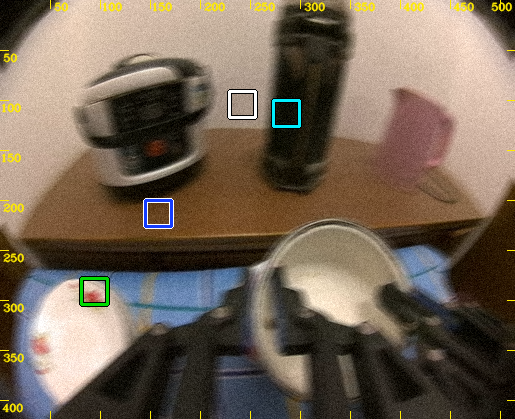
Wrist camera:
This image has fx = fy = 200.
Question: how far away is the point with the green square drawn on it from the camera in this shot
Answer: 6.6 inches

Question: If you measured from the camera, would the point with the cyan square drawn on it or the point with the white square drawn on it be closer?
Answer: the point with the cyan square drawn on it

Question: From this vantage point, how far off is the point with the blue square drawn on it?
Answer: 10.3 inches

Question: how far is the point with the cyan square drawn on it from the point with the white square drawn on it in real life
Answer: 12.2 inches

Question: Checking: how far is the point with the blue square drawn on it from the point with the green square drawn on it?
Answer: 5.7 inches

